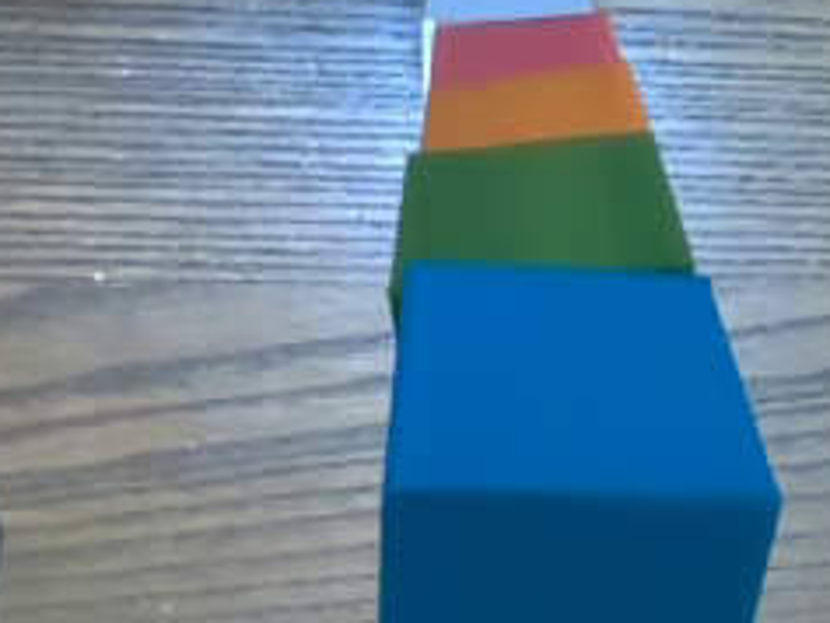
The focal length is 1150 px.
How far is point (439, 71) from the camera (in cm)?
14.4
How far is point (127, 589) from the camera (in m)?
0.24
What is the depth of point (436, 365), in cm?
9.2
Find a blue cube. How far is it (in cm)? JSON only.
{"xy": [579, 523], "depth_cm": 8.1}
